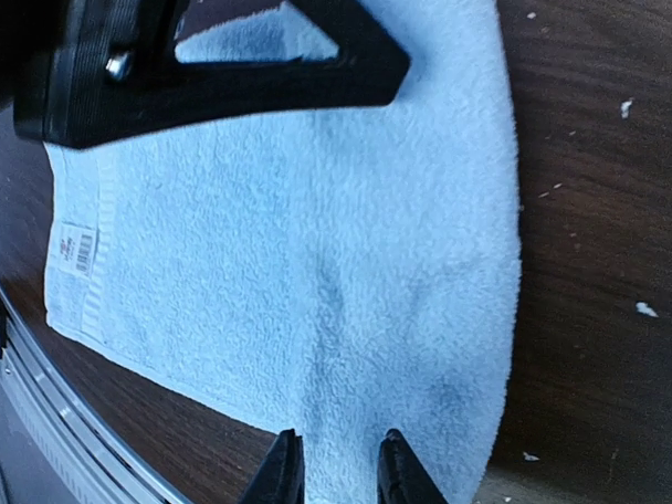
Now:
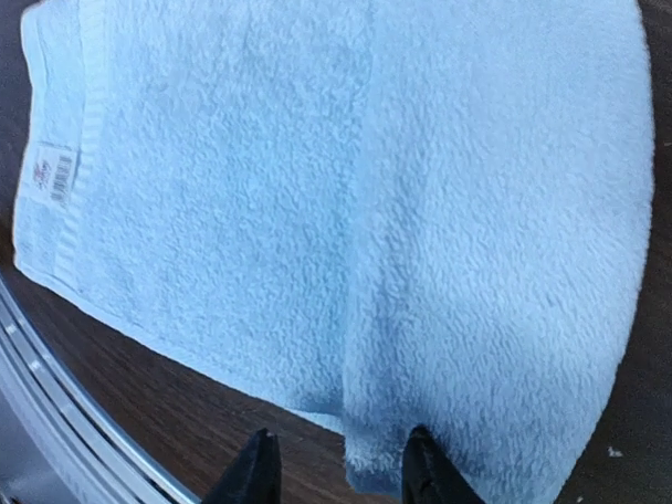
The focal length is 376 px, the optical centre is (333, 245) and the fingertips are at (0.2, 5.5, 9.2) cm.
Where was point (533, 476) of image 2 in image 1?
[453, 473]
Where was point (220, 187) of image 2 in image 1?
[204, 264]
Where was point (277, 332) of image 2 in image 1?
[248, 367]
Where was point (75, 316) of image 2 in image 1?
[100, 364]
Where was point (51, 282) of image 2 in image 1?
[80, 336]
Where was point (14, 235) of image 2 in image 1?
[46, 299]
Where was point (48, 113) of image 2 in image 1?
[69, 197]
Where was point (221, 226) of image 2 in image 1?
[206, 292]
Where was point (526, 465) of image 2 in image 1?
[445, 464]
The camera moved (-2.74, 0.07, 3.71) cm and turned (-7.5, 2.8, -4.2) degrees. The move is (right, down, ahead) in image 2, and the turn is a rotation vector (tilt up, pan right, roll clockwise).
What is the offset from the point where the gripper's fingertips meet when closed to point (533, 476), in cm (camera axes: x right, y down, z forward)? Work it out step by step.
In image 1: (453, 473)
Lens distortion: too large to triangulate
Estimated depth ≈ 7.7 cm
Right of the camera ≈ 5.3 cm
Down from the camera ≈ 6.1 cm
Offset = (right, down, depth) − fingertips = (5.3, 6.1, 7.7) − (0.2, 5.5, 9.2) = (5.1, 0.6, -1.5) cm
Between the fingers? no
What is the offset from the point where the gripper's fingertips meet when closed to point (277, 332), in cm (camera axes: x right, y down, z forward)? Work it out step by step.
In image 1: (248, 367)
Lens distortion: too large to triangulate
Estimated depth ≈ 10.2 cm
Right of the camera = (x − centre x) × depth ÷ focal length = (277 − 333) × 10.2 ÷ 376 = -1.5 cm
Down from the camera = (y − centre y) × depth ÷ focal length = (332 − 245) × 10.2 ÷ 376 = 2.4 cm
Offset = (right, down, depth) − fingertips = (-1.5, 2.4, 10.2) − (0.2, 5.5, 9.2) = (-1.7, -3.1, 1.0) cm
Between the fingers? no
